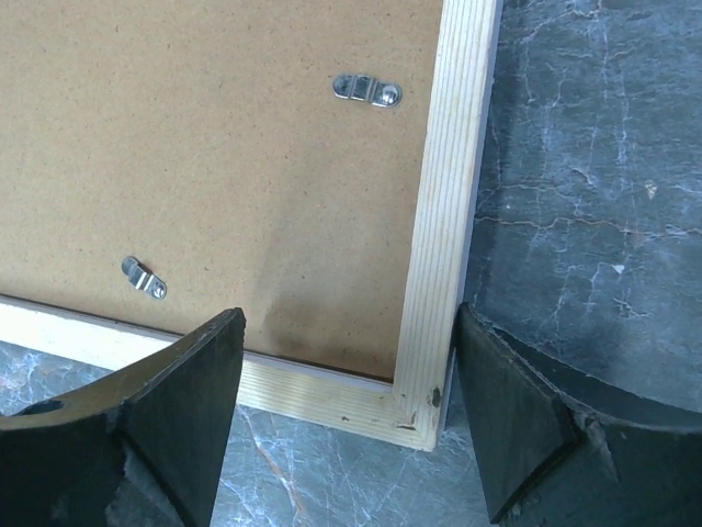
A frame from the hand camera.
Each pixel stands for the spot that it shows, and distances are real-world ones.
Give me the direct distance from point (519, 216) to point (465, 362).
1.9in

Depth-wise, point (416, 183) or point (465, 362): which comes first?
Point (465, 362)

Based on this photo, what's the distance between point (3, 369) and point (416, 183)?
8.2in

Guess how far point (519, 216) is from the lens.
5.8in

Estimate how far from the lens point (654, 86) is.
5.3in

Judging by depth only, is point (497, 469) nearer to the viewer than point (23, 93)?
Yes

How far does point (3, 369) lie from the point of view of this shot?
8.6in

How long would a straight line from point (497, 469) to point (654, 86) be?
4.6in

